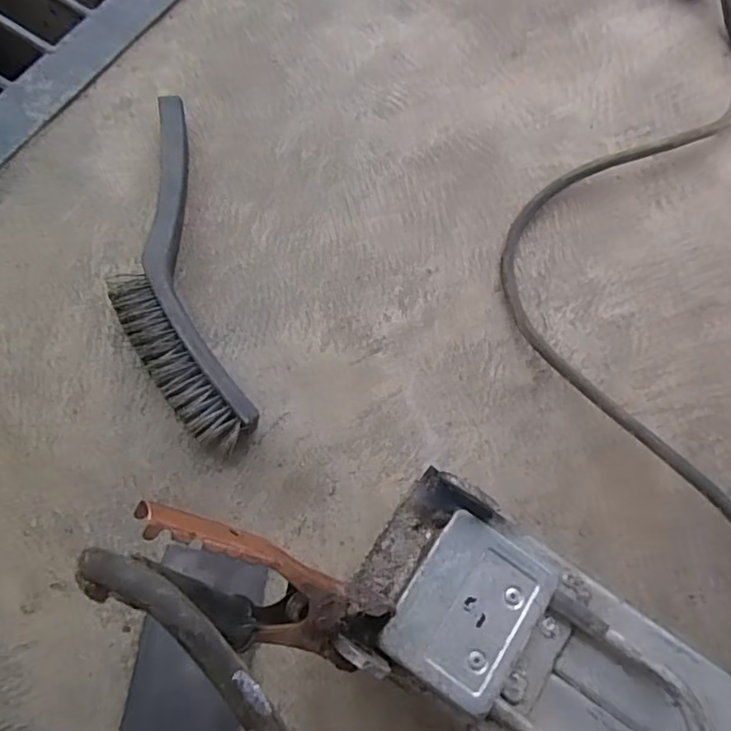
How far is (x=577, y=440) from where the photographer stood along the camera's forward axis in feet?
1.31

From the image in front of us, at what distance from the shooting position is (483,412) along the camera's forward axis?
405 millimetres

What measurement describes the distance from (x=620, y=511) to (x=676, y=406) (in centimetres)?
9.0

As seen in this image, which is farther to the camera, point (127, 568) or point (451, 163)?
point (451, 163)

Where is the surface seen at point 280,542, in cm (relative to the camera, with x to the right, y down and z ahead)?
(-5.7, 11.9, 37.6)

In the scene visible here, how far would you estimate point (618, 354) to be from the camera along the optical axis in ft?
1.38

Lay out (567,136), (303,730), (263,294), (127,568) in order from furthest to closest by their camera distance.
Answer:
(567,136), (263,294), (303,730), (127,568)

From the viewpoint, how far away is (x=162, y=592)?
167 millimetres

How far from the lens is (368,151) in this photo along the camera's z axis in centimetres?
46.6

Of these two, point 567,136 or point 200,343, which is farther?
point 567,136

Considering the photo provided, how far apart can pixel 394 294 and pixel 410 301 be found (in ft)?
0.04

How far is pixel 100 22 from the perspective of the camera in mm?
485

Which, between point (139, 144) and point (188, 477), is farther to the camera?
point (139, 144)

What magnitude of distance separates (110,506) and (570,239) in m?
0.40

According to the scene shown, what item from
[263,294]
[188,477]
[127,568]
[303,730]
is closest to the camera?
[127,568]

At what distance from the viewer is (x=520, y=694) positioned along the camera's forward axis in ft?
0.91

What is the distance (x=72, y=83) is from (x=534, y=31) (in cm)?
40.9

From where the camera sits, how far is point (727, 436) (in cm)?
40.1

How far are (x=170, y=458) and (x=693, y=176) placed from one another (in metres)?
0.47

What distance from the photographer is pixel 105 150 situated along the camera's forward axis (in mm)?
460

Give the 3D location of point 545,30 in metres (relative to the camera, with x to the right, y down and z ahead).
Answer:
(0.164, -0.305, 0.507)

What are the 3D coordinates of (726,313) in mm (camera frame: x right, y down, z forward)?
(278, -40, 429)

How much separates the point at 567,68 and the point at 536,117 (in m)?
0.06
